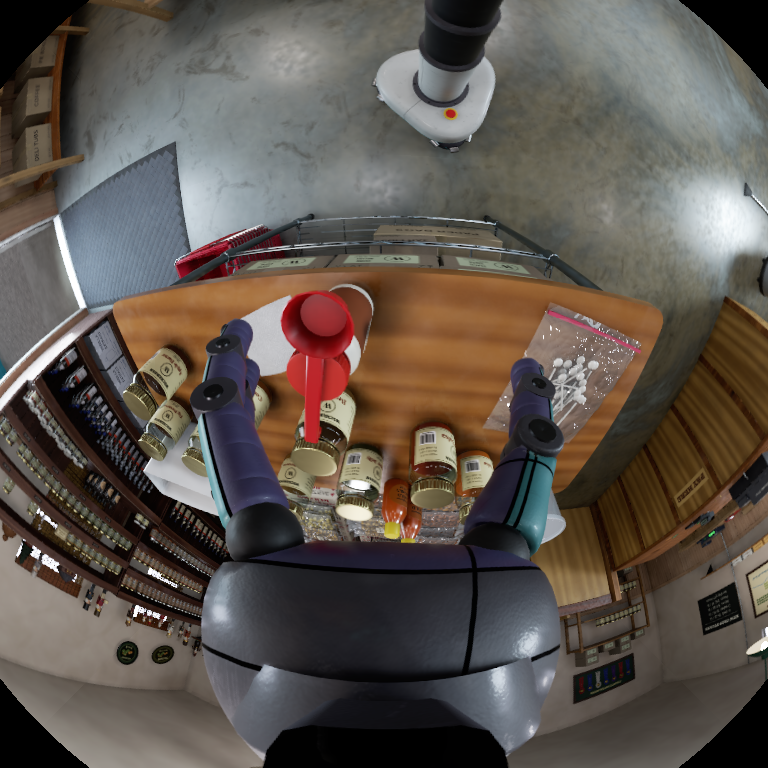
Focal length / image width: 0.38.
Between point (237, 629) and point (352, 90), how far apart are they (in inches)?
57.46

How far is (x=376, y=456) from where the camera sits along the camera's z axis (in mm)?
489

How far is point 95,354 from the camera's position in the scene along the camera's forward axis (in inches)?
56.70

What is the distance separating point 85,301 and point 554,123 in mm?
3410

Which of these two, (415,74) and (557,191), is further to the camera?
(557,191)

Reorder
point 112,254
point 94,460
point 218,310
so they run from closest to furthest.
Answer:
point 218,310
point 112,254
point 94,460

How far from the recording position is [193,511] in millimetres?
2585

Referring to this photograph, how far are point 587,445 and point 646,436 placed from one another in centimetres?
244.1

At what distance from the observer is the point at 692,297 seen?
1053mm

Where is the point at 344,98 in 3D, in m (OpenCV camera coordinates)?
(-0.165, -1.194, 0.794)

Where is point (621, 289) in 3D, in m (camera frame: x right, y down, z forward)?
(1.304, -0.519, 1.168)

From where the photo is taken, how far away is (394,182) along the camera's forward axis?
1.042 meters

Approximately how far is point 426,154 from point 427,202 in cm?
22.2

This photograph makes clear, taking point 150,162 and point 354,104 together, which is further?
point 150,162

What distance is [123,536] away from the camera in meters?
1.634

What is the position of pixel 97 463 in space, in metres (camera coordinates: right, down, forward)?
(-2.177, 0.604, 1.390)

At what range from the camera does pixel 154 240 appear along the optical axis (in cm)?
121.2

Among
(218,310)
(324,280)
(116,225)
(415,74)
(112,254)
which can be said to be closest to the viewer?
(324,280)

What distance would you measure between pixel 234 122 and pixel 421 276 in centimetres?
142.6

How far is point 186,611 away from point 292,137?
4557 millimetres

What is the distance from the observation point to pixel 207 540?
2768mm

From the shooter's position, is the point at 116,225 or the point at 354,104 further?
the point at 116,225

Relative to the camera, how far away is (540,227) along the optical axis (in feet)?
3.526
